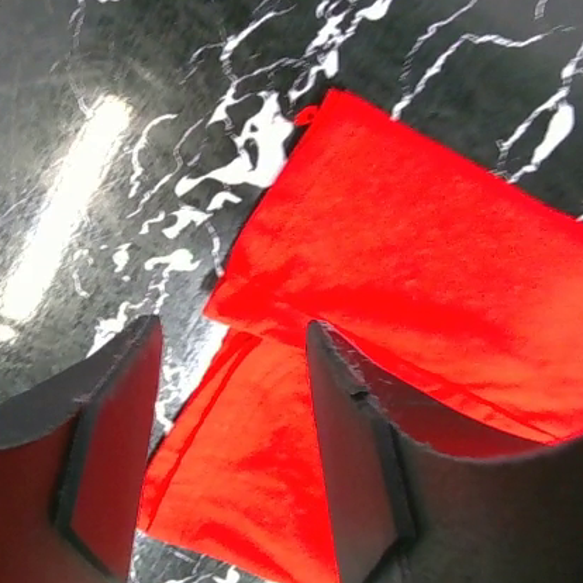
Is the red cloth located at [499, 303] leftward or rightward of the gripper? Right, no doubt.
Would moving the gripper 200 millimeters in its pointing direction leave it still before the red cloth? No
